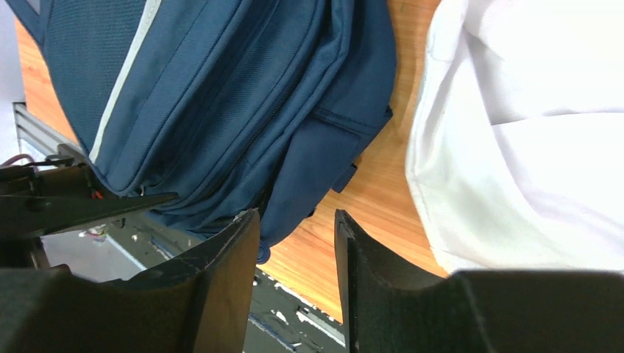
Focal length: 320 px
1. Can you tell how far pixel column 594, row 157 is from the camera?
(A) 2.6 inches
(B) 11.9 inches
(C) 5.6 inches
(C) 5.6 inches
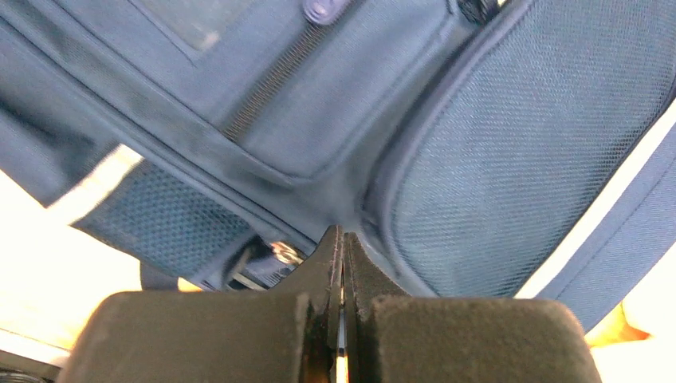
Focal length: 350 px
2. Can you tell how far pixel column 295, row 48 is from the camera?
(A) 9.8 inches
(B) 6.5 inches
(B) 6.5 inches
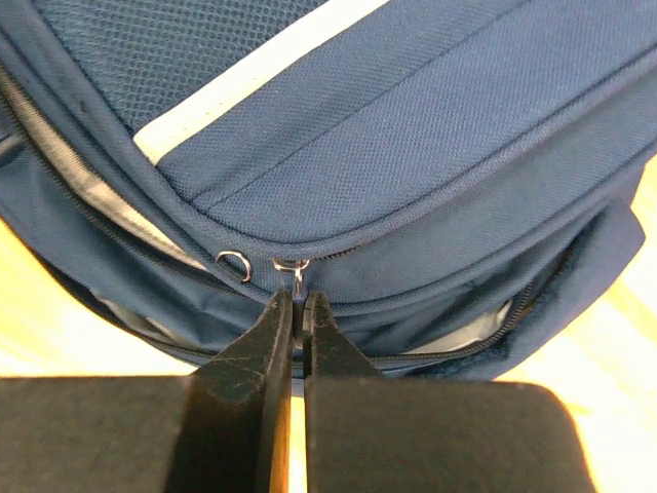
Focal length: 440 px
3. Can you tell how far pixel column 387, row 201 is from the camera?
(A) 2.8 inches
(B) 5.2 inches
(B) 5.2 inches
